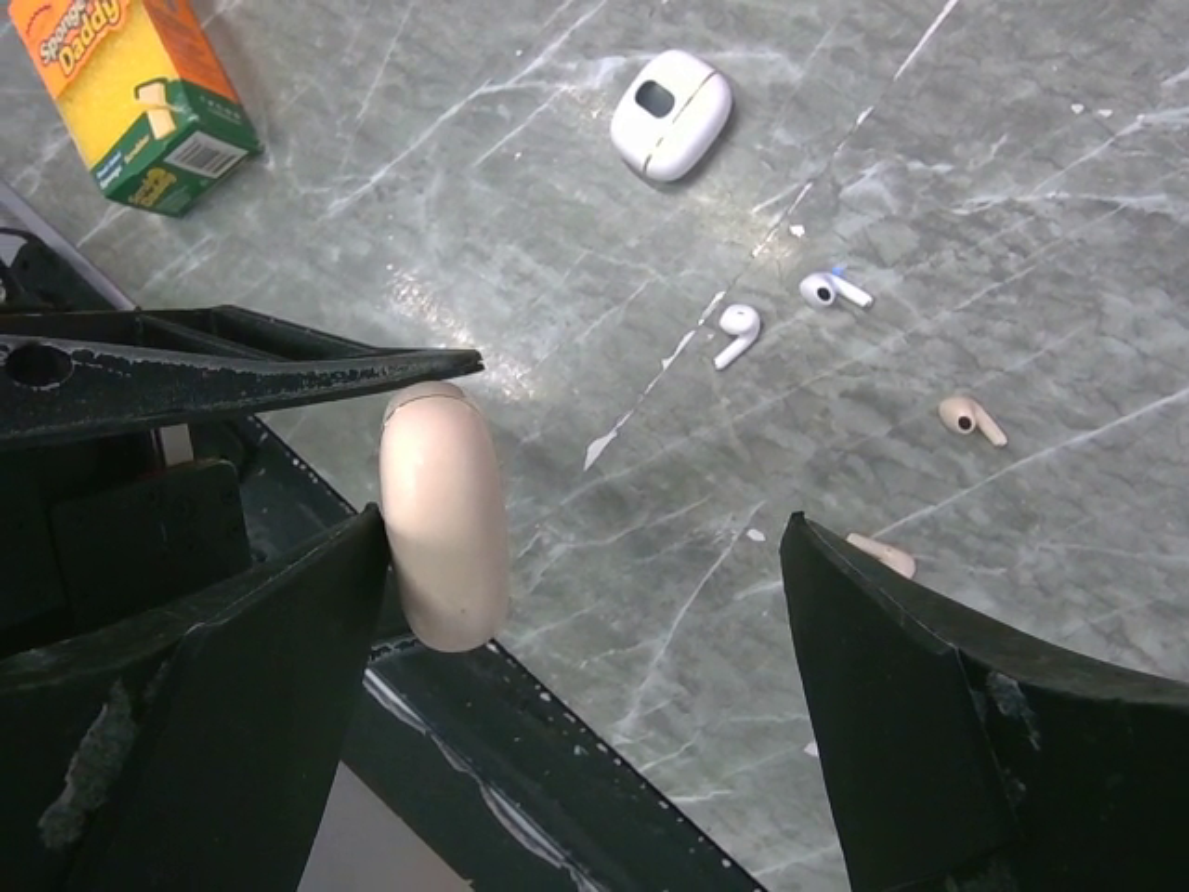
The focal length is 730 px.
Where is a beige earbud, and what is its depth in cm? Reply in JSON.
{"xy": [963, 417], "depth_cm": 31.1}
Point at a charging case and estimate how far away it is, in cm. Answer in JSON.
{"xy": [671, 116], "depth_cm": 32.0}
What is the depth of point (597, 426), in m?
0.364
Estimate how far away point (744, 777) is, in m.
0.358
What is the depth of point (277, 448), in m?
0.411
